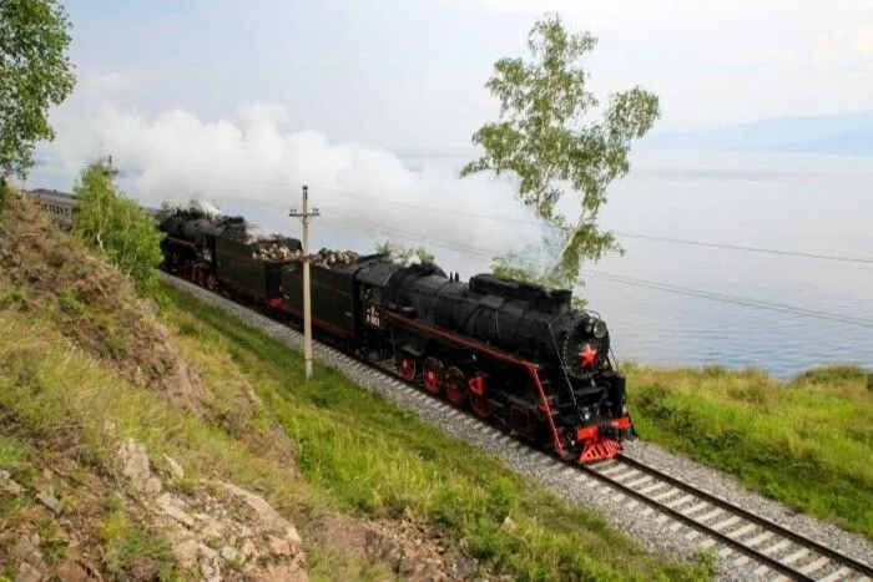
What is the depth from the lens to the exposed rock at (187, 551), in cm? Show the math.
Opposite edges: (186, 536), (186, 568)
Real size parallel to the image plane ≈ 27.9 cm
Apparent size = 568 − 536 = 32 px
Focal length ≈ 680 px
Distance = focal length × real size / apparent size = 680 × 27.9 / 32 = 592.9 cm
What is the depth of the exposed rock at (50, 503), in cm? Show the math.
Opposite edges: (40, 490), (59, 512)
Real size parallel to the image plane ≈ 23.4 cm
Apparent size = √((59 − 40)² + (512 − 490)²) = 29 px
Distance = focal length × real size / apparent size = 680 × 23.4 / 29 = 548.7 cm
